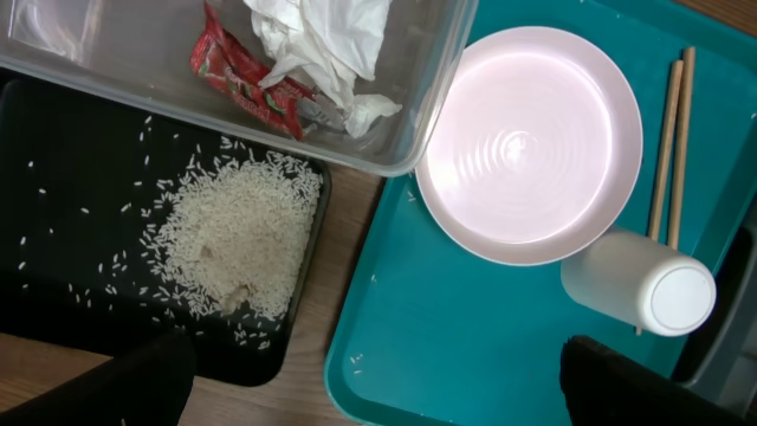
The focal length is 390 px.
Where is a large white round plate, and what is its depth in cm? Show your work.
Location: (529, 165)
Edges: (491, 259), (581, 38)
Span in the image = sqrt((581 - 491)^2 + (259 - 38)^2) = 239 px
Actual span: about 18.9 cm
Distance from the camera = focal length * actual span / span in the image = 390 * 18.9 / 239 = 30.8 cm
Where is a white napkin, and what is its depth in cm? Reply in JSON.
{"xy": [322, 34], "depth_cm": 24.8}
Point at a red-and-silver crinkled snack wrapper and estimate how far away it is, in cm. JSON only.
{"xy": [225, 64], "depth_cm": 24.7}
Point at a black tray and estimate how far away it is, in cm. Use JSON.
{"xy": [69, 130], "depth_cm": 29.2}
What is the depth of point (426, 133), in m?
0.212
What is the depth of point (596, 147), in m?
0.323
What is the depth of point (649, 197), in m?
0.336
